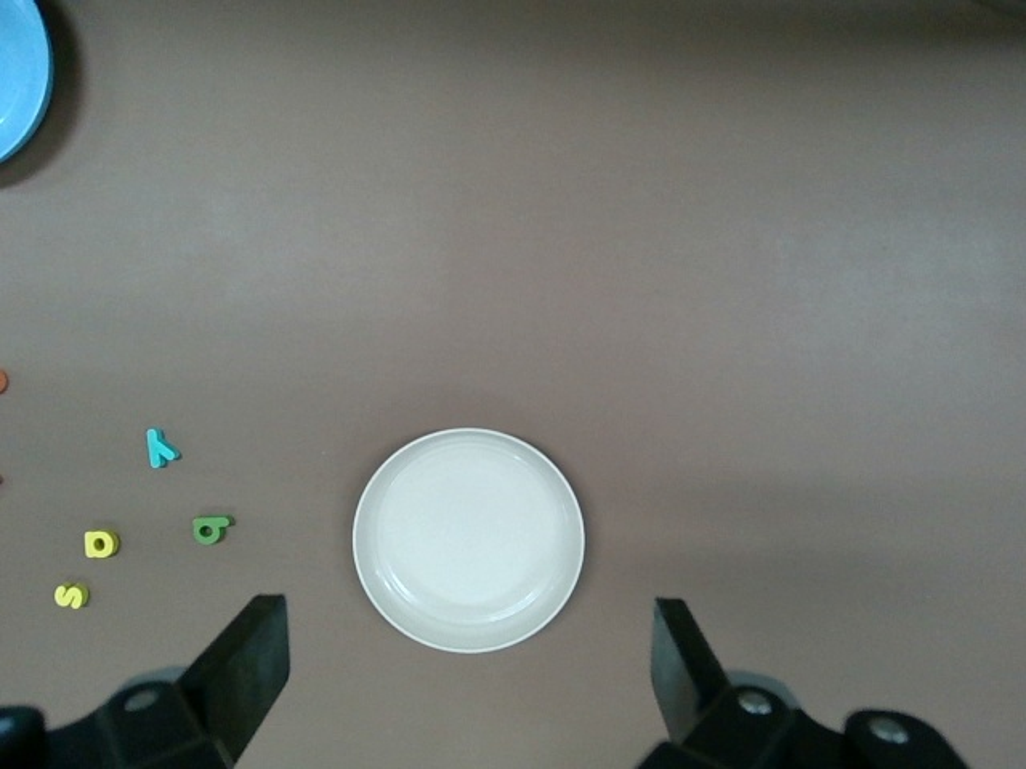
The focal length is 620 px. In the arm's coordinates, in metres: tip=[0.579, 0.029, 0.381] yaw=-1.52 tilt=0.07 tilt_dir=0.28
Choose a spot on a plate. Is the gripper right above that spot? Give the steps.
Plate: at (468, 529)
Spot straight below the gripper: (507, 434)
Error right in the picture ≈ -0.034 m
Error up in the picture ≈ -0.085 m
Picture right, in the arm's axes = (cos(yaw), sin(yaw)) = (cos(-1.52), sin(-1.52)) = (0.051, -0.999)
Picture up, in the arm's axes = (-sin(yaw), cos(yaw)) = (0.999, 0.051)
Move = error right * picture right + error up * picture up = -0.034 * (0.051, -0.999) + (-0.085) * (0.999, 0.051) = (-0.087, 0.030) m
New position = tip + move = (0.579, 0.029) + (-0.087, 0.030) = (0.492, 0.059) m
Length of the move = sqrt((-0.087)^2 + 0.030^2) = 0.092 m
Lined up (within 0.02 m)? 0.092 >= 0.02, so no
